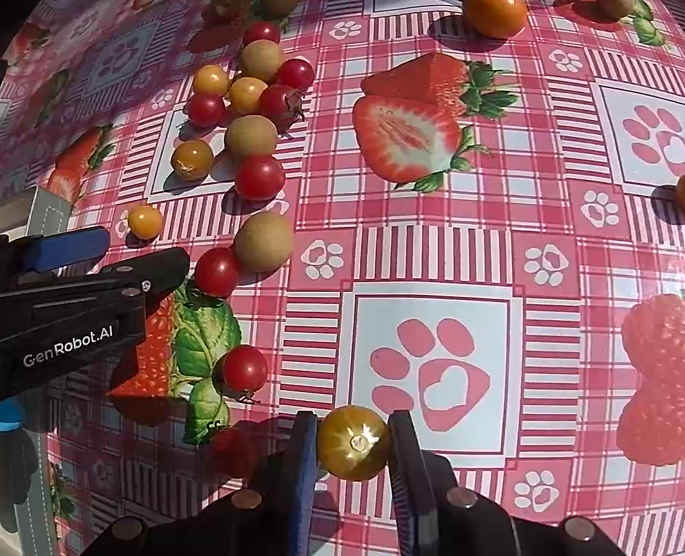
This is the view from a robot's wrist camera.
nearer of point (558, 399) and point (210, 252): point (558, 399)
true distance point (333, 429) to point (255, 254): 84 mm
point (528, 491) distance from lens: 132 mm
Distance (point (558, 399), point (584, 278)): 53 mm
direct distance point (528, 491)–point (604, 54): 242 mm
